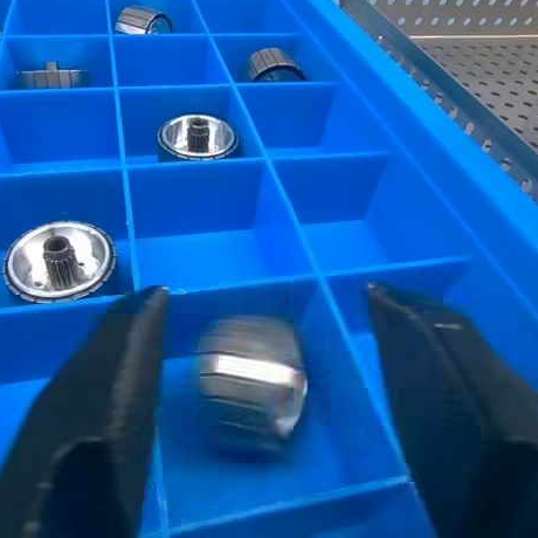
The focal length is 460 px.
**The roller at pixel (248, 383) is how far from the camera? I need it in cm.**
11.6 cm

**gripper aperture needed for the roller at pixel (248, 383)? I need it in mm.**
28 mm

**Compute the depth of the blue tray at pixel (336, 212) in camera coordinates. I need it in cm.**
18.8 cm

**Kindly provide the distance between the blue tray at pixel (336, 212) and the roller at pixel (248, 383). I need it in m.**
0.097 m

